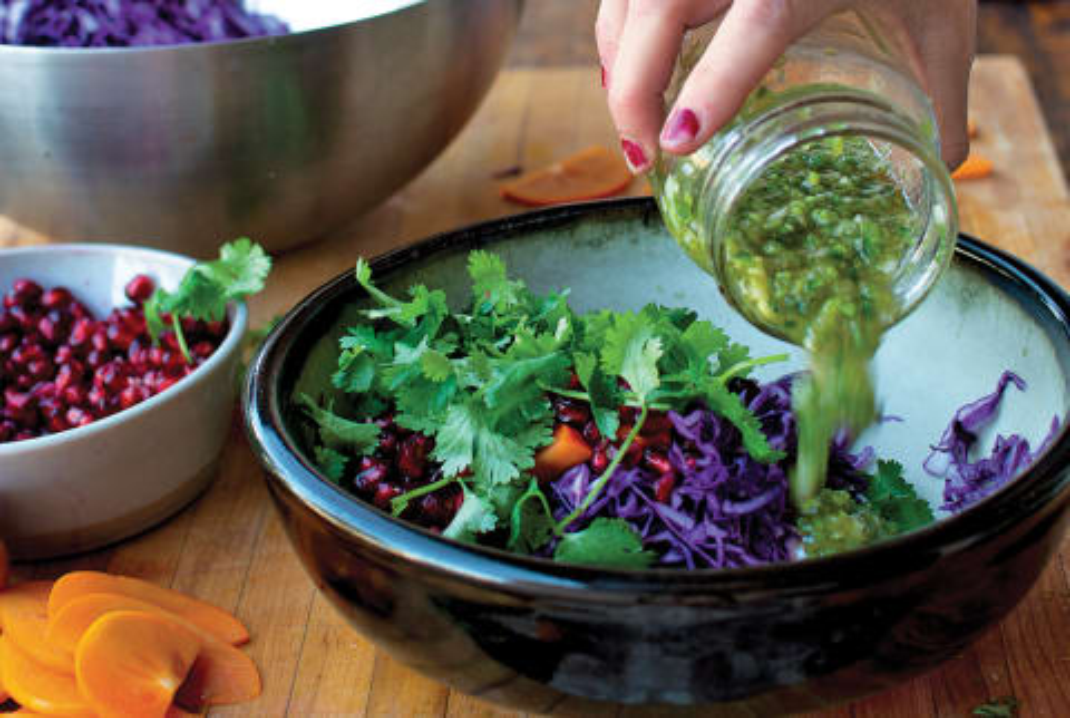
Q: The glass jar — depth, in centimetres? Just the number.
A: 52.6
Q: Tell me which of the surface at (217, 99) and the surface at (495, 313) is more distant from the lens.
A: surface at (217, 99)
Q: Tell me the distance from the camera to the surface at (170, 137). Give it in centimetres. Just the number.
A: 74.5
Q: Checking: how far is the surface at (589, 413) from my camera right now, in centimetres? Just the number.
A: 58.5
